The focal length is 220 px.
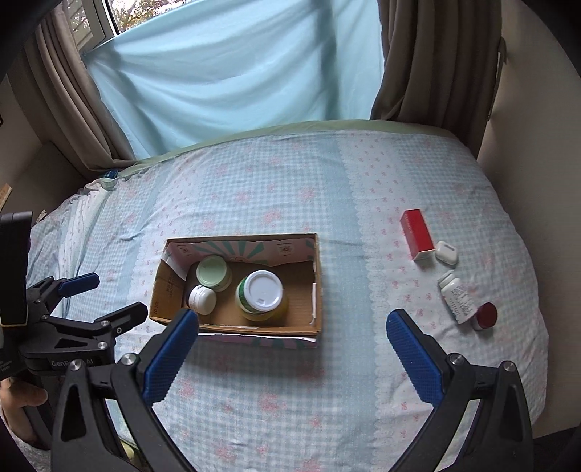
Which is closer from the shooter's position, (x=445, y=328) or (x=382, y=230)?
(x=445, y=328)

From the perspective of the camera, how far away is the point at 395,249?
0.437m

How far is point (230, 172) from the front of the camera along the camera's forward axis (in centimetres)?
62.4

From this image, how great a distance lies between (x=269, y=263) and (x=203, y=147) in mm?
557

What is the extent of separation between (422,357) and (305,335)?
24.3 cm

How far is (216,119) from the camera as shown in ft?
2.862

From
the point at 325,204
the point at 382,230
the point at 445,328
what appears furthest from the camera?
the point at 325,204

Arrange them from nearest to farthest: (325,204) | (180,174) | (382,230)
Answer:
(382,230)
(325,204)
(180,174)

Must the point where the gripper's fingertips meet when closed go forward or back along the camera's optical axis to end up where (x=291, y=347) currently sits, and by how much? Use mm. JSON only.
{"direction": "forward", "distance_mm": 243}

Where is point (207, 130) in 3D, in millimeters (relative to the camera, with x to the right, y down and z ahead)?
(-401, -569, 918)

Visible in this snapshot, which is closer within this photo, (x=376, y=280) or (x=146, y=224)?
(x=376, y=280)

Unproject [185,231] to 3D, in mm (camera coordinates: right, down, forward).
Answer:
(-278, -44, 544)

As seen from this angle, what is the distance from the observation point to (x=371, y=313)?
387 millimetres

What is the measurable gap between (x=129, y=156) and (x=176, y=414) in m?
1.214

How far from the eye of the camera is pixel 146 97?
705 mm

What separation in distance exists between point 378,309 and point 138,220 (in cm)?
72.5

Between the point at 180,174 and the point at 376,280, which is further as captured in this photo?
the point at 180,174

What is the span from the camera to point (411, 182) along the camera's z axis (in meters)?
0.510

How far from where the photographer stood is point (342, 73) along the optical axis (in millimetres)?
682

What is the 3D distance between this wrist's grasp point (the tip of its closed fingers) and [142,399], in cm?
9.6

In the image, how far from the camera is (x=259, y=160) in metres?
0.624

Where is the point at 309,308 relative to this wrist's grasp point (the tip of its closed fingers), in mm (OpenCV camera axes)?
(34, 77, 277)

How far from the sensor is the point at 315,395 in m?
0.328

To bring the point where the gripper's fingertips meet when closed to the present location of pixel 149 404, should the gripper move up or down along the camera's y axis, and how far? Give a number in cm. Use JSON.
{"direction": "down", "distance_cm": 1.9}

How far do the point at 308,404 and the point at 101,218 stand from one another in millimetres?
956

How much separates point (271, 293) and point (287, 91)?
0.837 metres

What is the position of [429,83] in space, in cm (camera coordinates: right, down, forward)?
(47.6, -56.5, 49.3)
